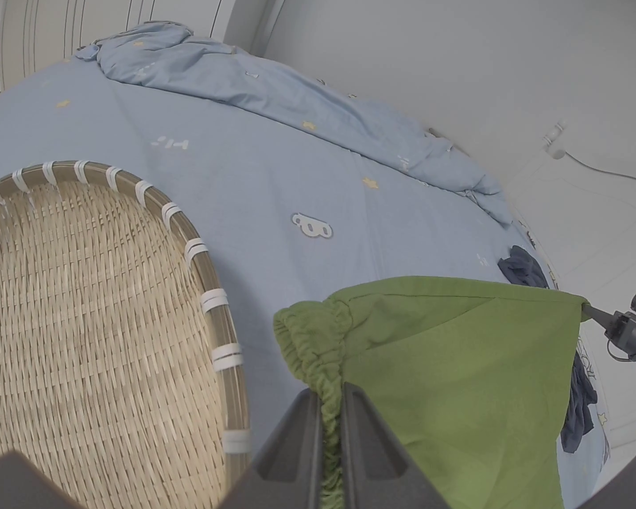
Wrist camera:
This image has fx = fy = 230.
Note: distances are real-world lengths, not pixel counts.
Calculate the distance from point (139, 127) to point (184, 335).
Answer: 318 mm
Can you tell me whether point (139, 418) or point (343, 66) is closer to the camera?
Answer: point (139, 418)
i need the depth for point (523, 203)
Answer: 917 mm
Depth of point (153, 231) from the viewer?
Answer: 132 mm
